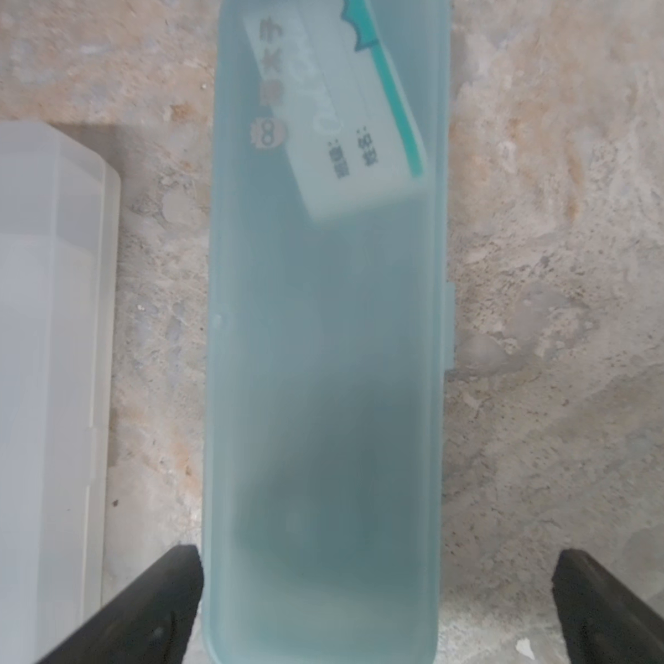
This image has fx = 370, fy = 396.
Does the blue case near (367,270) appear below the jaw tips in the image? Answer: no
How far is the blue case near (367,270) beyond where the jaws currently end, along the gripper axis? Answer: 5 cm
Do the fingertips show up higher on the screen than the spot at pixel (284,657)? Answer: yes
